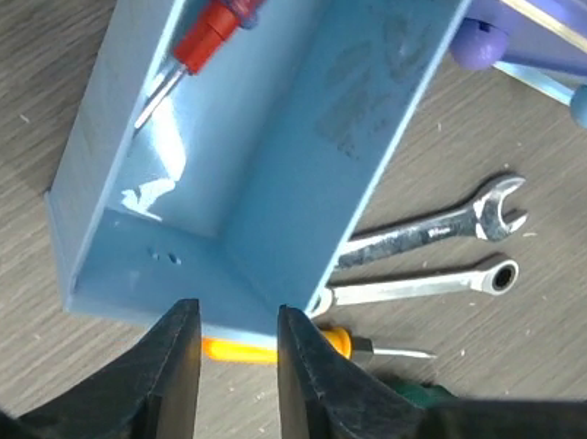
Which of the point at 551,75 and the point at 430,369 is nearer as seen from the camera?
the point at 551,75

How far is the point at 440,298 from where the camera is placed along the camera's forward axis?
0.31 meters

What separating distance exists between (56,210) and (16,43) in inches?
2.14

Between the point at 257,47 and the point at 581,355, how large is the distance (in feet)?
1.04

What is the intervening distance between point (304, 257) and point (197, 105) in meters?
0.07

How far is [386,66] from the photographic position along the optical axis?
17.5 centimetres

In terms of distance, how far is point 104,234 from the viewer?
0.18 m

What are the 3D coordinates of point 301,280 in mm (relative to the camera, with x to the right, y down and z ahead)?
(2, 19, 179)

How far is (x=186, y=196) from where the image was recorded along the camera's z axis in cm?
21.7

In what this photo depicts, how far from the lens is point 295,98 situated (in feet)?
0.70

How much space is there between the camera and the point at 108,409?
0.07 m

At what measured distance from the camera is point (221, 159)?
0.717 feet

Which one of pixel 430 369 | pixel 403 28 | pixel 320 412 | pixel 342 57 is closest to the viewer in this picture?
pixel 320 412

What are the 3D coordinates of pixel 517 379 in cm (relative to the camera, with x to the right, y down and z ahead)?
(14.2, 10.3, 37.3)

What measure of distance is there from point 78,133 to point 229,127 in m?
0.06

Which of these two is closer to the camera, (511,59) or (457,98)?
(511,59)

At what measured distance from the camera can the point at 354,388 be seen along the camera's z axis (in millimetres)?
88

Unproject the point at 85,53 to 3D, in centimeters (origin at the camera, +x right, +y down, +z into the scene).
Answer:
(-6.9, -5.5, 18.6)

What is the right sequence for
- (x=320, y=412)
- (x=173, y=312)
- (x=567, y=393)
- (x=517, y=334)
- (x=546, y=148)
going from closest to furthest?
(x=320, y=412), (x=173, y=312), (x=546, y=148), (x=517, y=334), (x=567, y=393)

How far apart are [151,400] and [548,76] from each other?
9.77 inches

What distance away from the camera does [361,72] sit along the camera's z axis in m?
0.18

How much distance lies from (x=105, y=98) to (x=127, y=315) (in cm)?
6.0

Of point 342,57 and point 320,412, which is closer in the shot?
point 320,412
